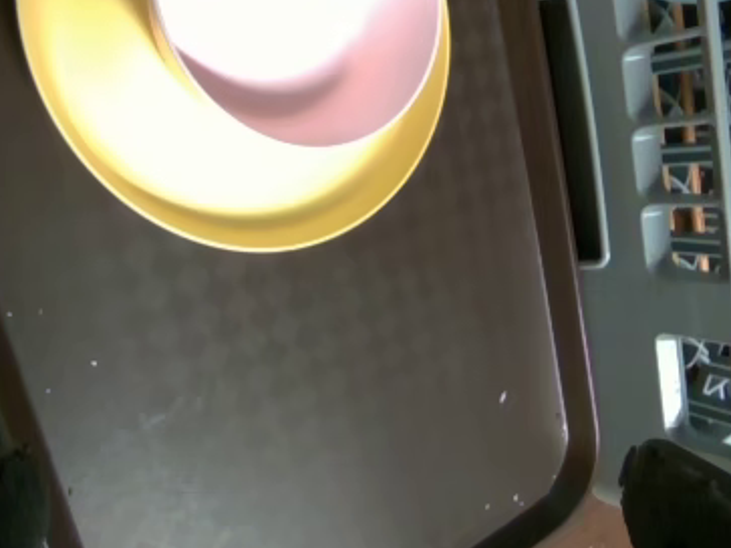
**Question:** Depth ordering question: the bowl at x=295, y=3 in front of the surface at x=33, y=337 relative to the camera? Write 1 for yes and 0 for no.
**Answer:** 0

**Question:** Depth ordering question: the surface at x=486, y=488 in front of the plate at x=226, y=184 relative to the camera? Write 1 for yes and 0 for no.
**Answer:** 0

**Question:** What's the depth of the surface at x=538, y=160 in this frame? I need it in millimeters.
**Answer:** 367 millimeters

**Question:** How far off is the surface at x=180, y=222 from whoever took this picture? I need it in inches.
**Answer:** 10.1 inches

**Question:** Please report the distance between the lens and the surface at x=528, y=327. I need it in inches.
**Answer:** 15.1 inches

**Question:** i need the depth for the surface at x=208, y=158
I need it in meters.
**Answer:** 0.268 meters

